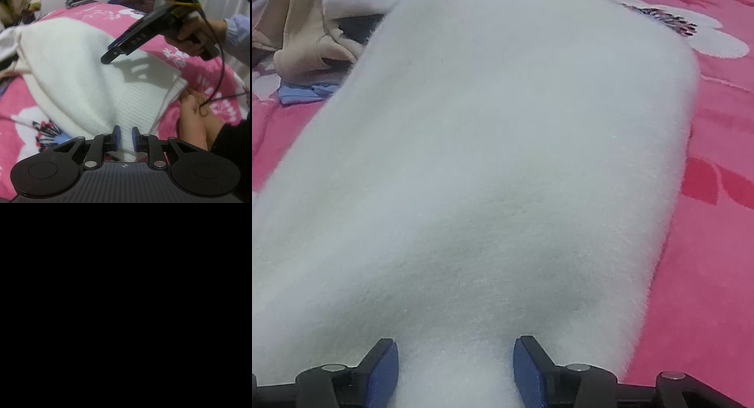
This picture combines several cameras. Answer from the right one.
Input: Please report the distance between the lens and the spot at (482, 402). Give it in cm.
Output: ~12.2 centimeters
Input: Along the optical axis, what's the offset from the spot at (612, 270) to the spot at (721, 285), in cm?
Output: ~2.6 centimeters
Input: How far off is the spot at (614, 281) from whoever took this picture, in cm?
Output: ~16.1 centimeters
